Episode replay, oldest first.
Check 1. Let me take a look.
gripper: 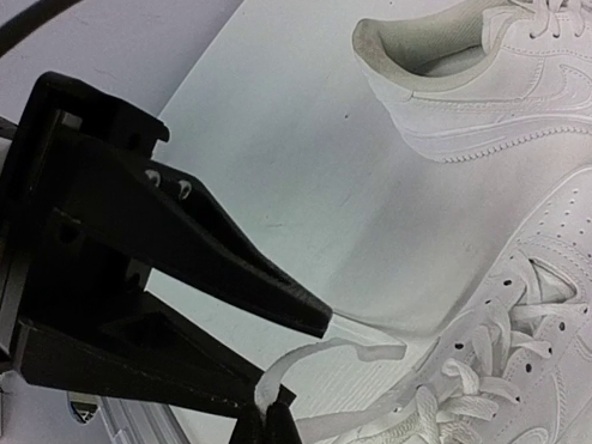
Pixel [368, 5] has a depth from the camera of 41.7 centimeters.
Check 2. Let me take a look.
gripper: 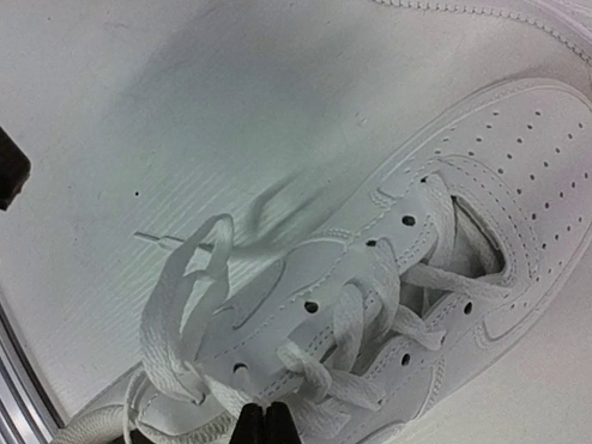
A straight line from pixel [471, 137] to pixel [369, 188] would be 4.1 centimeters long.
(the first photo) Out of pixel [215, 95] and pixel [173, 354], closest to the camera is pixel [173, 354].
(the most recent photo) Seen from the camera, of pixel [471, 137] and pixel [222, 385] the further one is pixel [471, 137].
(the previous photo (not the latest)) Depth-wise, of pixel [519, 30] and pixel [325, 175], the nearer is pixel [519, 30].
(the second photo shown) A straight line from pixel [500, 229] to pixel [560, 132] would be 4.7 centimeters long.
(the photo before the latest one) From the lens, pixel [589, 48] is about 16.9 centimeters away.
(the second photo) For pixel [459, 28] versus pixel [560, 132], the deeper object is pixel [459, 28].
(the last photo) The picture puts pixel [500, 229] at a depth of 11.6 centimeters.
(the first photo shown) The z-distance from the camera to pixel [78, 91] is 10.6 centimeters.
